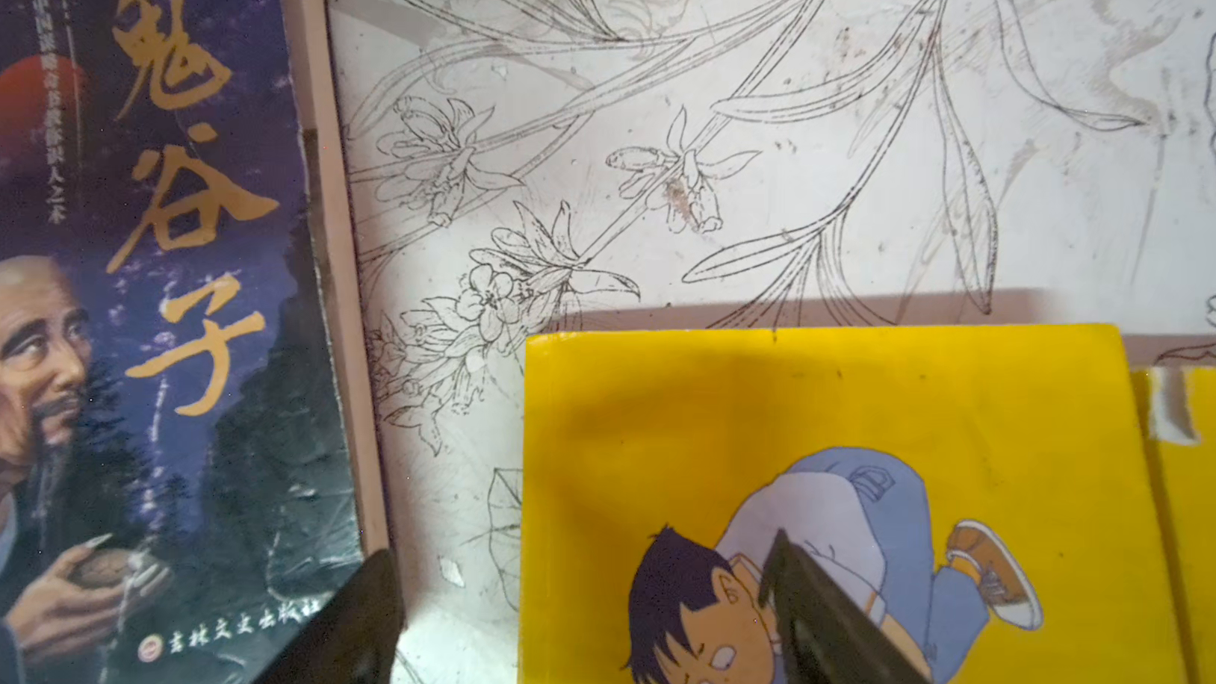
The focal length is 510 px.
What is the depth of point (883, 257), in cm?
14.8
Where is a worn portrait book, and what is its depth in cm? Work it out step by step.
Location: (938, 456)
Edge pixels: (521, 539), (1161, 537)
Size in pixels = √((1161 - 521)² + (539 - 537)²) = 640 px
True size ≈ 14.7 cm
Distance from the camera = focal length · true size / size in pixels = 510 · 14.7 / 640 = 11.7 cm
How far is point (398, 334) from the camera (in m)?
0.16
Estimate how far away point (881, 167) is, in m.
0.15
